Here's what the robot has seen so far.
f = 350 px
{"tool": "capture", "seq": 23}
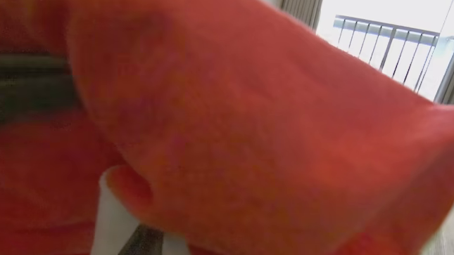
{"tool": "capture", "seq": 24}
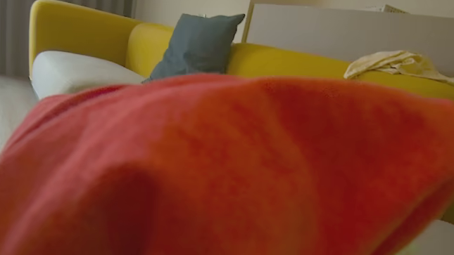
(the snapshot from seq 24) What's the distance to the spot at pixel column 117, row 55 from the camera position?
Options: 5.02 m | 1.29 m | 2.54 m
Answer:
2.54 m
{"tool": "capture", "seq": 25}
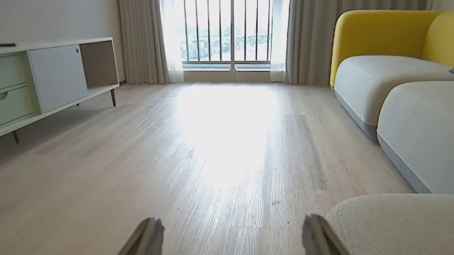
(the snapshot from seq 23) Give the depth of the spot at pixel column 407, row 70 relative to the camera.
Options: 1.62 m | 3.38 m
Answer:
3.38 m
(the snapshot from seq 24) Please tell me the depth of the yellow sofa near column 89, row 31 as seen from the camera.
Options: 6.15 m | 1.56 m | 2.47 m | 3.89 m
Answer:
2.47 m
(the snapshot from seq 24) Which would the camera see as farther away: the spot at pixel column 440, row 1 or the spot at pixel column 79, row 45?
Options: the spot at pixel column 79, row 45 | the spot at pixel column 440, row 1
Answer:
the spot at pixel column 79, row 45
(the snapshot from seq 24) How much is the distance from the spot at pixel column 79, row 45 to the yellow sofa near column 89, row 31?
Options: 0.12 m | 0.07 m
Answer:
0.12 m
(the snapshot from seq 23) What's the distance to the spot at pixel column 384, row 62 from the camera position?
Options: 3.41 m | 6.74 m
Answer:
3.41 m
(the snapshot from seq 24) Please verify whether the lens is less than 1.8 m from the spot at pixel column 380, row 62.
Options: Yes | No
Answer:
Yes
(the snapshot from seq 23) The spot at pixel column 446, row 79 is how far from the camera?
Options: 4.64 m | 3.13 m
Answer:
3.13 m
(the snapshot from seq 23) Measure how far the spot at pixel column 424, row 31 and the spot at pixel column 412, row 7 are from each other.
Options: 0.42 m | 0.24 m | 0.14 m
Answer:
0.24 m
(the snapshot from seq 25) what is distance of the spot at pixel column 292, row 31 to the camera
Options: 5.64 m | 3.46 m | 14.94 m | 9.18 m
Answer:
3.46 m
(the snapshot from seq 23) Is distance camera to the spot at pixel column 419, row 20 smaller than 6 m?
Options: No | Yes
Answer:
Yes
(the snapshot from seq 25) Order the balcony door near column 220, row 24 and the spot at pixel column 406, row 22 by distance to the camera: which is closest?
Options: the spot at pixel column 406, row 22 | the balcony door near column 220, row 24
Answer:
the spot at pixel column 406, row 22
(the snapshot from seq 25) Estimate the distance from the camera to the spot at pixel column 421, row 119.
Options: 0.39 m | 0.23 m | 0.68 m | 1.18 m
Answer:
1.18 m
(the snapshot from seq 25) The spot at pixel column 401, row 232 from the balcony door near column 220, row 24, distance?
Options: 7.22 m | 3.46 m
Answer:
3.46 m
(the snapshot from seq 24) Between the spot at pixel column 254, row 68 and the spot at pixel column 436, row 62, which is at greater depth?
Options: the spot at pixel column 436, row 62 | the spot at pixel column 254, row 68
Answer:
the spot at pixel column 254, row 68
